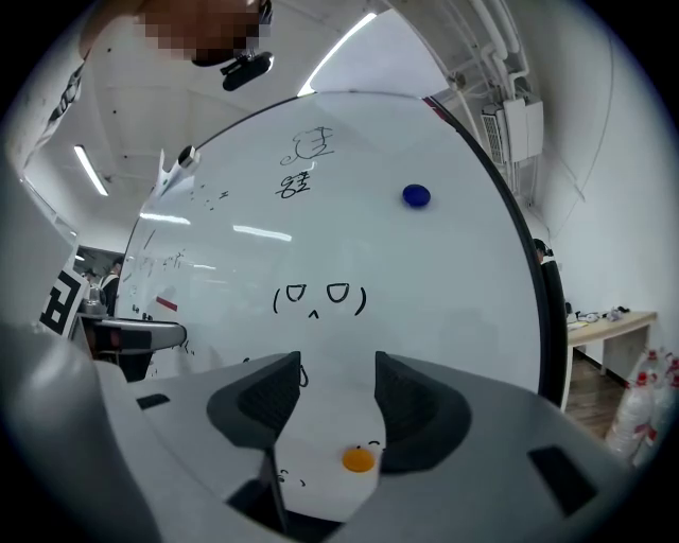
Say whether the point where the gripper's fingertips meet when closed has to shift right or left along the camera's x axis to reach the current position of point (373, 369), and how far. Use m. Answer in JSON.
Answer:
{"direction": "right", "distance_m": 0.037}

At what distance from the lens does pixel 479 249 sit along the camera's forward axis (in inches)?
5.00

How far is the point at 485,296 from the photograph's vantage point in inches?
4.53

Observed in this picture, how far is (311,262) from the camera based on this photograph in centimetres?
15.9

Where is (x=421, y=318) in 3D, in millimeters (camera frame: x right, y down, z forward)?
(70, 38, 124)

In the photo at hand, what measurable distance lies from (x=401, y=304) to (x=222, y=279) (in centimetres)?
21.0

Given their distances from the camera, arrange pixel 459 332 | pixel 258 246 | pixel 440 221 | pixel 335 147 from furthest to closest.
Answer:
pixel 335 147
pixel 258 246
pixel 440 221
pixel 459 332

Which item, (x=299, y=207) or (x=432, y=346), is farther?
(x=299, y=207)

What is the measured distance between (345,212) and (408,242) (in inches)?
2.90

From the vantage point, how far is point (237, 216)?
205mm

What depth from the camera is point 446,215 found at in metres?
0.143

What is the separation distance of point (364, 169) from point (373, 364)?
0.217 m

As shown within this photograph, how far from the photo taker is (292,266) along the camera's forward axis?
16.2 centimetres

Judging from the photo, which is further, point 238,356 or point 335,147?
point 335,147

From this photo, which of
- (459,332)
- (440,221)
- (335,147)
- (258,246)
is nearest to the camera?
(459,332)

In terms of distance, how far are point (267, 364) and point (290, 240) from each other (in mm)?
132

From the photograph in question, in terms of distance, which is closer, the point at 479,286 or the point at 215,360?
the point at 479,286

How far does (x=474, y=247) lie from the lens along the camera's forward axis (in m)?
0.129

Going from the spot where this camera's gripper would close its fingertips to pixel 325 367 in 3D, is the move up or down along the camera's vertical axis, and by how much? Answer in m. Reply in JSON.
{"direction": "down", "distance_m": 0.030}

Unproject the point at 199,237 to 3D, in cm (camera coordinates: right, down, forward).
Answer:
(-23.3, -6.1, 21.7)

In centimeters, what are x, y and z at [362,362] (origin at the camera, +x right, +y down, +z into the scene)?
(2.0, 7.5, 12.4)

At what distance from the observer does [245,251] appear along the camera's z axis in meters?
0.182

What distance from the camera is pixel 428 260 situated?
136mm

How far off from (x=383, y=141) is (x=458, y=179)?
120 millimetres

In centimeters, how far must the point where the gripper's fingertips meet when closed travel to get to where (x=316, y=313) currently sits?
4.2

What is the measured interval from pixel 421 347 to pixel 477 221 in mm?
143

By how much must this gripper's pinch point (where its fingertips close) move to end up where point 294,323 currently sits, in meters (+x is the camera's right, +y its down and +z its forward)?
(-0.035, -0.005, 0.038)
